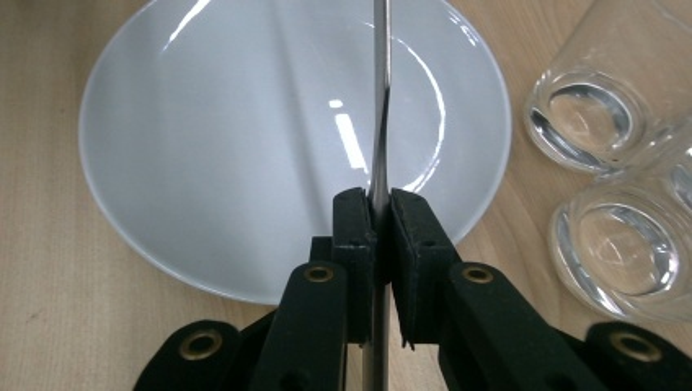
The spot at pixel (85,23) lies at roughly 0.215 metres from the camera.
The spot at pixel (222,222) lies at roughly 0.159 metres from the camera.
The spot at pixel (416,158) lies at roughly 0.176 metres from the camera.
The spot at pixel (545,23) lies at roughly 0.231 metres from the camera.
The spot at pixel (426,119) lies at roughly 0.185 metres from the camera.
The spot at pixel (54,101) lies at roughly 0.192 metres from the camera.
